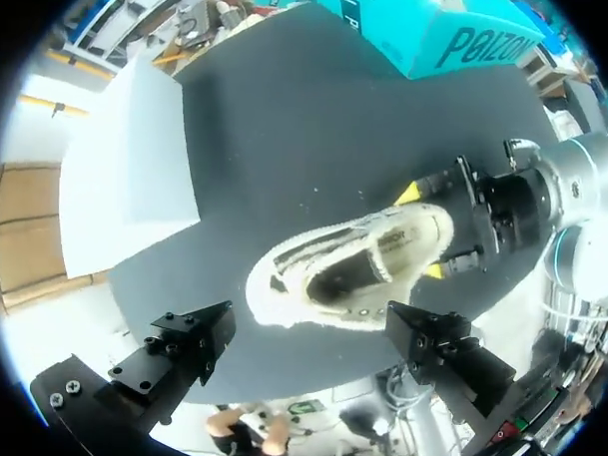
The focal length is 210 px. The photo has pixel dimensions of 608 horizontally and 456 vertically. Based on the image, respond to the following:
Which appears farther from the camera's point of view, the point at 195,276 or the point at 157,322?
the point at 195,276

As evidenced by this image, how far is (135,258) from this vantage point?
0.34 m

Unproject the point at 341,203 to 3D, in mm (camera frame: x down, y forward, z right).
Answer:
(-32, 266, 48)

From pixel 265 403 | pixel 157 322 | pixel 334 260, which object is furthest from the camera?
pixel 265 403

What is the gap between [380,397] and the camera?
700 mm

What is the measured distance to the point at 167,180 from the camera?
24.1 cm

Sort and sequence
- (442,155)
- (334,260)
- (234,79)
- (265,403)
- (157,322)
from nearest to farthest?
(157,322)
(334,260)
(442,155)
(234,79)
(265,403)

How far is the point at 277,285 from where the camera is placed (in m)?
0.22

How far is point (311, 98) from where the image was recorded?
10.38 inches

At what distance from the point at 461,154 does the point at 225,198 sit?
0.36 m

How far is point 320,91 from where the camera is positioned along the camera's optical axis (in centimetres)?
26.1

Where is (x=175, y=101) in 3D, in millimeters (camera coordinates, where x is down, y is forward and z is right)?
(-230, 278, -234)

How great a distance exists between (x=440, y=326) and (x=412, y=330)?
0.01 meters

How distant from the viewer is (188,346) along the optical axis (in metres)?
0.06

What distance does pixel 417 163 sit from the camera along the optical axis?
0.25m

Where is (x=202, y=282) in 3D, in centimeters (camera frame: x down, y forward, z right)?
(8.9, 30.7, -16.6)

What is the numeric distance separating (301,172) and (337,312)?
18.0 cm

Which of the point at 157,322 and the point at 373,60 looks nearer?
the point at 157,322

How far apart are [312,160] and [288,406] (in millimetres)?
1531

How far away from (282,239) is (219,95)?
270mm

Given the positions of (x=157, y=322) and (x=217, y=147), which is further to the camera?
(x=217, y=147)

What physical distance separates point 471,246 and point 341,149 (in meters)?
0.24

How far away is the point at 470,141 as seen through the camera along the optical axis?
226 millimetres
